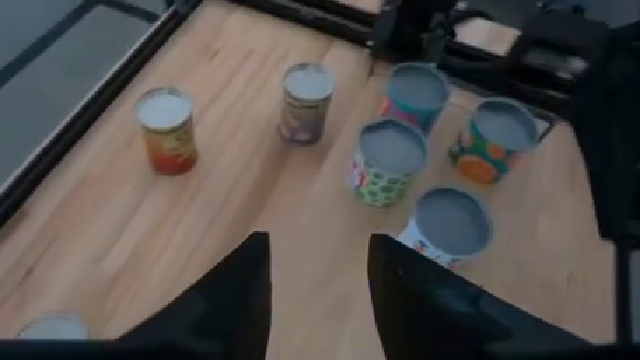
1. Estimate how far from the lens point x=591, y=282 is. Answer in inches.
approx. 23.9 inches
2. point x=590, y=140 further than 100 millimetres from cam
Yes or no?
yes
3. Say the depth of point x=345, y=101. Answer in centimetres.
approx. 72.0 centimetres
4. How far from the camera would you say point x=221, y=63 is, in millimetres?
approx. 728 millimetres
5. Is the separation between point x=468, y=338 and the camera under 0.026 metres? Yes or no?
no
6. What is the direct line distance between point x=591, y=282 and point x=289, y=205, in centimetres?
approx. 40.1 centimetres
